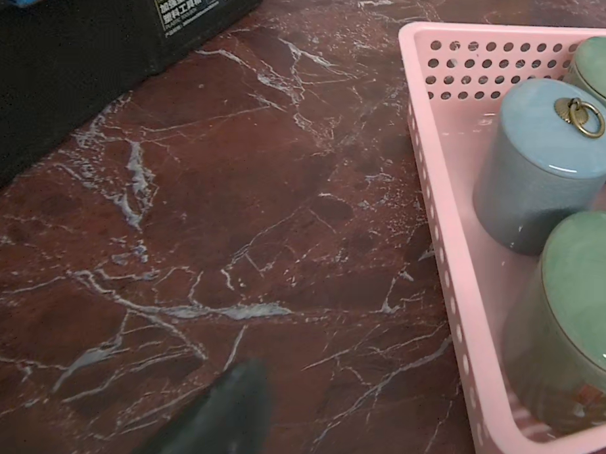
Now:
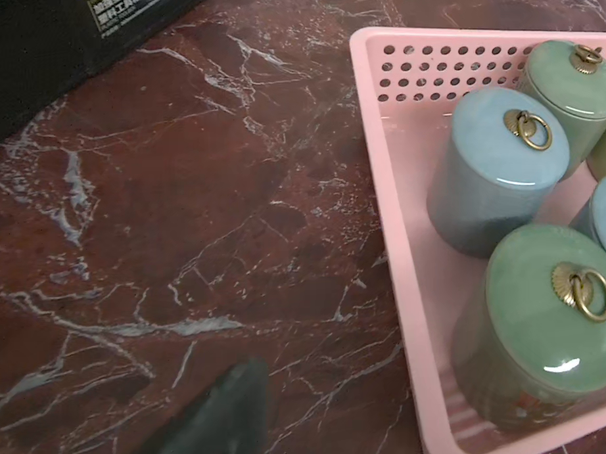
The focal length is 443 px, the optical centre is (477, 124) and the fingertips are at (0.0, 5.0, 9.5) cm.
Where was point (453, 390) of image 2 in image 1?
[506, 386]
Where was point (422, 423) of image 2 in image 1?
[481, 412]
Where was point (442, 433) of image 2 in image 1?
[503, 421]
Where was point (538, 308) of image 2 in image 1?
[599, 296]
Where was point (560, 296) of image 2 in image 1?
out of view
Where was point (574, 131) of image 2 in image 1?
out of view
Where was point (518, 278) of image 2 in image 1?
[576, 266]
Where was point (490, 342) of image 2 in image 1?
[548, 333]
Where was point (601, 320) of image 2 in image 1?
out of view
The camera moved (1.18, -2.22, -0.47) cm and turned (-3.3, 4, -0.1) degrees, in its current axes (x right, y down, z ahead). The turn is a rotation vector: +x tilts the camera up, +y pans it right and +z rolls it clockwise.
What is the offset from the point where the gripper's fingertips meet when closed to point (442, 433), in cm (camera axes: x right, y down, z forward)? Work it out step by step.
Same point in image 1: (503, 421)
Lens distortion: small
Without the rotation = (503, 421) rotated by (3.3, -4, 0.1) degrees = (471, 385)
Shift in y = 385 - 433 = -48 px
Pixels from centre = 385 - 124 = 261 px
Depth = (focal length · move down - pixels from centre · move ahead) / shift = (443 · (-2.22) - 261 · (-0.47)) / (-48) = (-983.46 - (-122.67)) / (-48) = -860.79 / (-48) = 17.9 cm
Right of the camera ≈ -1.4 cm
Down from the camera ≈ 11.7 cm
Offset = (right, down, depth) - fingertips = (-1.4, 11.7, 17.9) - (0.0, 5.0, 9.5) = (-1.4, 6.7, 8.4) cm
Would closing now pinch that exact spot? no
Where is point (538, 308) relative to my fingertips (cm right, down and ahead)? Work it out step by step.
Same point in image 1: (599, 296)
Lens distortion: small
Without the rotation = (599, 296) rotated by (3.3, -4, 0.1) degrees = (564, 265)
Shift in y = 265 - 308 = -43 px
Pixels from centre = 265 - 124 = 141 px
Depth = (focal length · move down - pixels from centre · move ahead) / shift = (443 · (-2.22) - 141 · (-0.47)) / (-43) = (-983.46 - (-66.27)) / (-43) = -917.19 / (-43) = 21.3 cm
Right of the camera ≈ 2.9 cm
Down from the camera ≈ 8.3 cm
Offset = (right, down, depth) - fingertips = (2.9, 8.3, 21.3) - (0.0, 5.0, 9.5) = (2.9, 3.3, 11.8) cm
Would closing now pinch that exact spot? no
